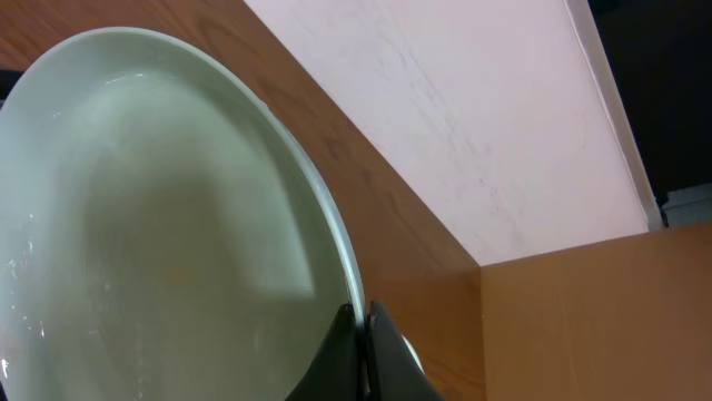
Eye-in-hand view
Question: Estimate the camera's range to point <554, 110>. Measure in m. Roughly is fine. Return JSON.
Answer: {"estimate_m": 0.58}

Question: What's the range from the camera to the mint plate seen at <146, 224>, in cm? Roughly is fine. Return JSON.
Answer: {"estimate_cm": 13}

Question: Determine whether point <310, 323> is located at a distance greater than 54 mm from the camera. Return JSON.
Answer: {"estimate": true}

